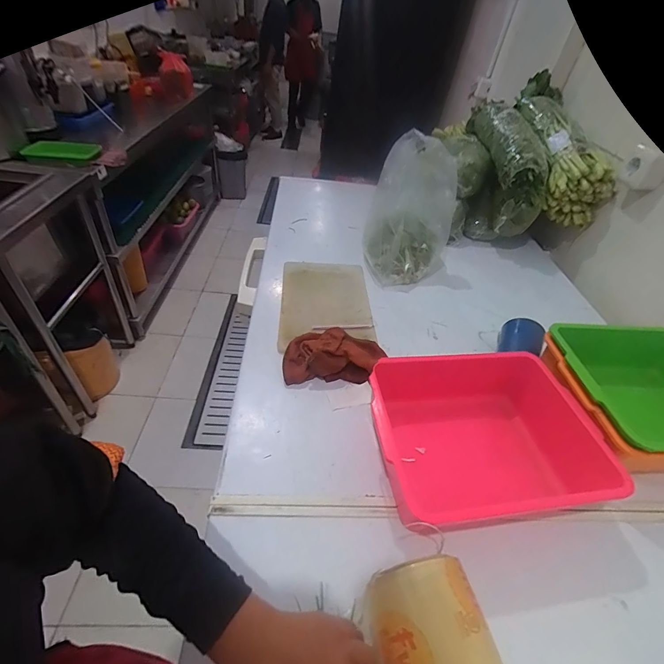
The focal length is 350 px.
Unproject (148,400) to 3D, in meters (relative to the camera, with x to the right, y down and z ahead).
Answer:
(-0.791, 0.295, 1.519)

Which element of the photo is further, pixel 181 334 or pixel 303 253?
pixel 181 334

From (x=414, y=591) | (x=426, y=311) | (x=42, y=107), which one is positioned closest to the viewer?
(x=414, y=591)

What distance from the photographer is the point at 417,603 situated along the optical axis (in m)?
0.321

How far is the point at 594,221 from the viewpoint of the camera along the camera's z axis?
36.41 inches

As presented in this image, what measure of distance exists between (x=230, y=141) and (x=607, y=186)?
236.3 cm

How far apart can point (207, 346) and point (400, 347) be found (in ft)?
4.407

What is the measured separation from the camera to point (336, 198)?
1139mm

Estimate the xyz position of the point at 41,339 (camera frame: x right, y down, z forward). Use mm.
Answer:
(-941, 25, 1140)

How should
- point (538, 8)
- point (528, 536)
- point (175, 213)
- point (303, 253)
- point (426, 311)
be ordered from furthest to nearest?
point (175, 213) > point (538, 8) > point (303, 253) > point (426, 311) > point (528, 536)

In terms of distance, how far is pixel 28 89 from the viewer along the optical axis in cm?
142.3

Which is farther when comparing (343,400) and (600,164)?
(600,164)

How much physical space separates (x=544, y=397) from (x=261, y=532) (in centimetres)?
45.6

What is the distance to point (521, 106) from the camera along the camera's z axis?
1.062 meters

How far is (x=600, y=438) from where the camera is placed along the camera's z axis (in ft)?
1.561

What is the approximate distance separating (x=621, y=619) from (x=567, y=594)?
73mm

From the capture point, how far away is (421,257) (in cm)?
83.9

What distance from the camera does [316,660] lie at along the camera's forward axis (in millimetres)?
283

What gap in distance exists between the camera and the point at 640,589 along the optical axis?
1.432 feet

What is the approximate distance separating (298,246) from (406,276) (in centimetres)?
29.2

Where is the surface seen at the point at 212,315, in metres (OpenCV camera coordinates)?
(-0.645, -0.087, 1.900)

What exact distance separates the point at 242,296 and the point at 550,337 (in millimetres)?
603

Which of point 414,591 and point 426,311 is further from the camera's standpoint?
point 426,311
